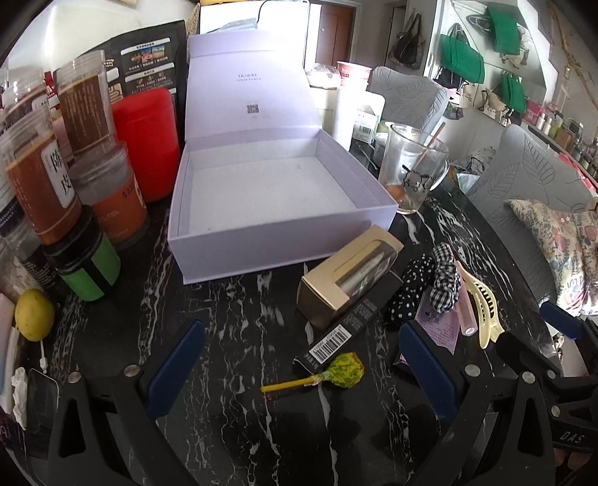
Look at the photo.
Between the spot at pixel column 453, row 87 and the spot at pixel column 131, row 251, which is further from where the shot was taken? -> The spot at pixel column 453, row 87
depth of the spot at pixel column 467, row 255 -> ~266 millimeters
So how far is the spot at pixel column 123, row 166 from the spot at pixel column 382, row 63? -> ~3271 millimeters
